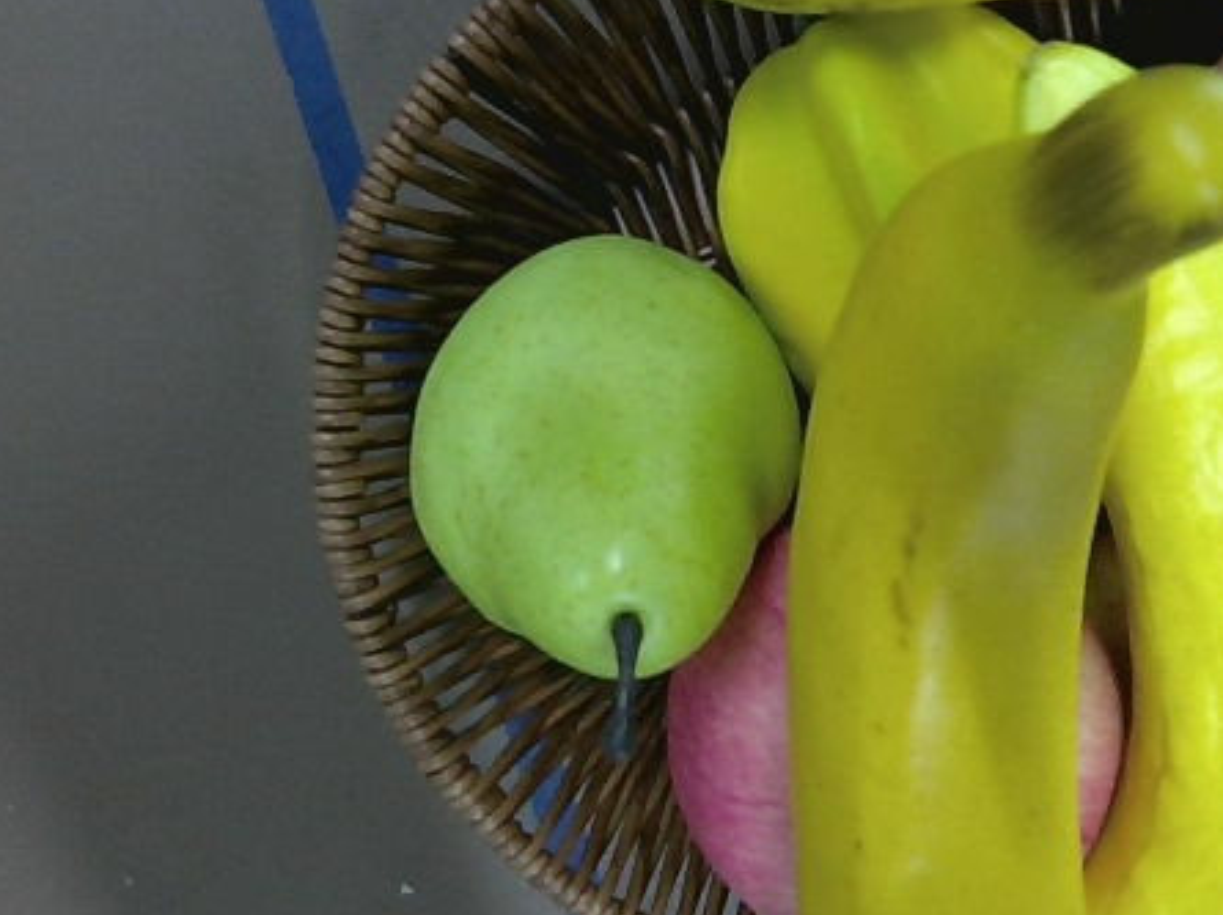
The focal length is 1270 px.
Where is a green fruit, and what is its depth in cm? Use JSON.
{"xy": [606, 419], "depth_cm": 20.2}
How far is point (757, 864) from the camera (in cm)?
21.7
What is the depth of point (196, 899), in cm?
29.2
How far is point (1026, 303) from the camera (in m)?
0.141
